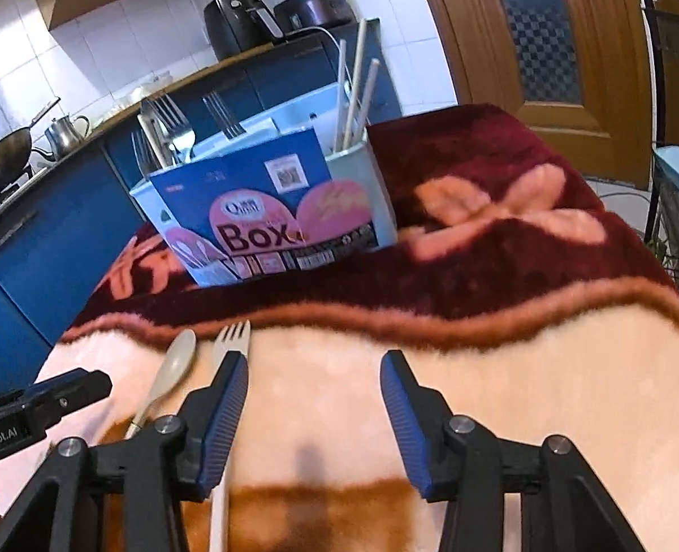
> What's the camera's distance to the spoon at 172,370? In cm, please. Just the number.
21.3
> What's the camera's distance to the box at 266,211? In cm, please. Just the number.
21.7
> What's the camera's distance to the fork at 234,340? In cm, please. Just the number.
21.6
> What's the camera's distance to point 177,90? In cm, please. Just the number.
69.3
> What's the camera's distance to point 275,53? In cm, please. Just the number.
90.1
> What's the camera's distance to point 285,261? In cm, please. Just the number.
25.1
